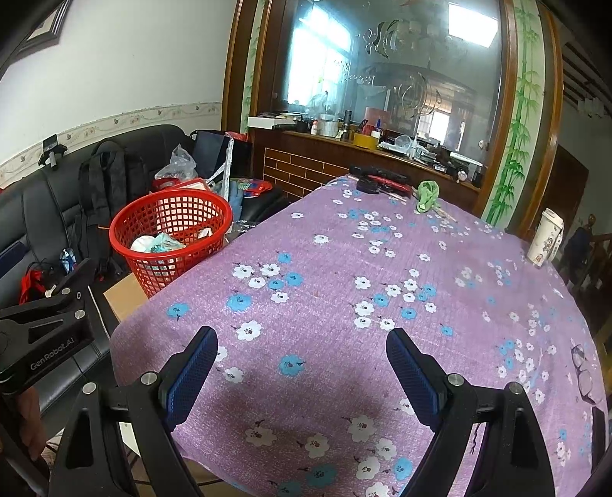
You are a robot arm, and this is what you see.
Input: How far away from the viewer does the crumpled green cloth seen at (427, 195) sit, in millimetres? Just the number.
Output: 633
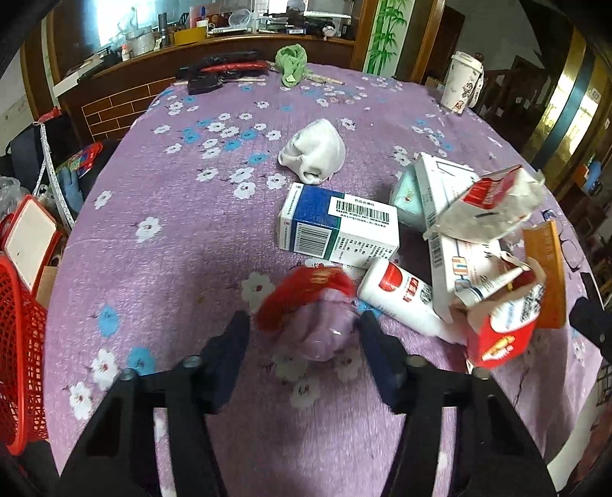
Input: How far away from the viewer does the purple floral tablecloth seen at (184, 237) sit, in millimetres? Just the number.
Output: 161
